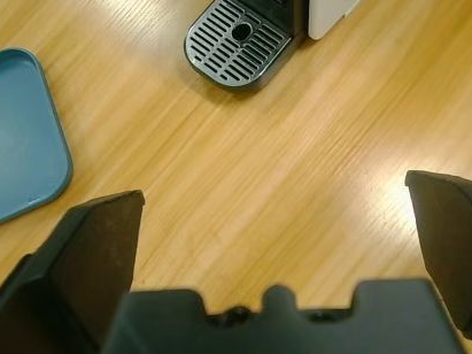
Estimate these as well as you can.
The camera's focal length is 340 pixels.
Measure the width of the perforated metal drip grille at 231,44 from the image. In centimeters, please. Return JSON.
Answer: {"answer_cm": 8.1}
What is the depth value of the perforated metal drip grille at 231,44? In centimeters, please. Return JSON.
Answer: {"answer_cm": 31.0}
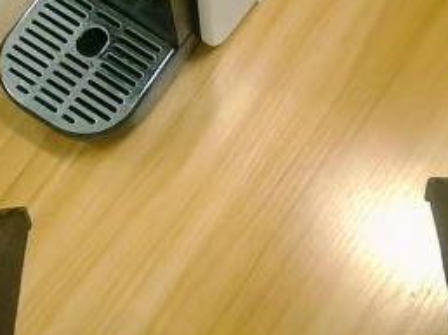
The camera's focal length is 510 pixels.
What is the depth value of the perforated metal drip grille at 77,63? In centimeters, please. Return JSON.
Answer: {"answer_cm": 28.5}
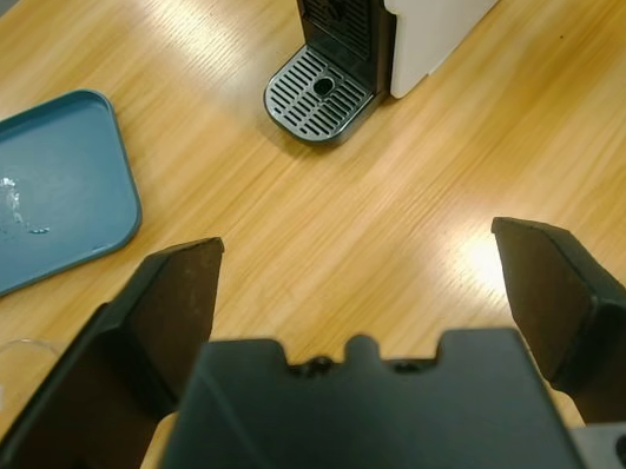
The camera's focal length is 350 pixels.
What is the depth value of the blue tray at 57,199? In centimeters, please. Return JSON.
Answer: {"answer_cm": 32.4}
